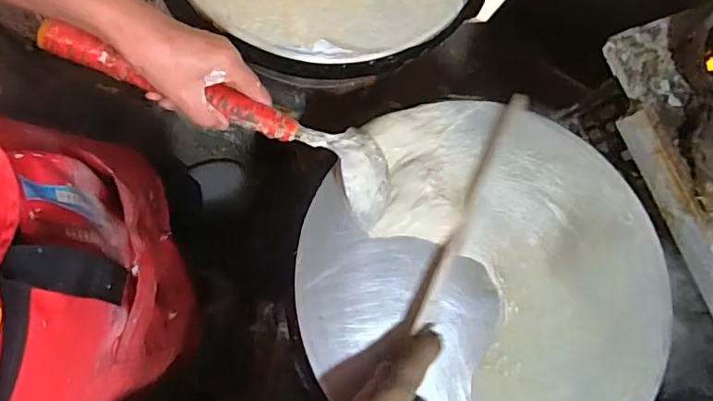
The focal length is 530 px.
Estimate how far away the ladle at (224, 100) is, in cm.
47.2
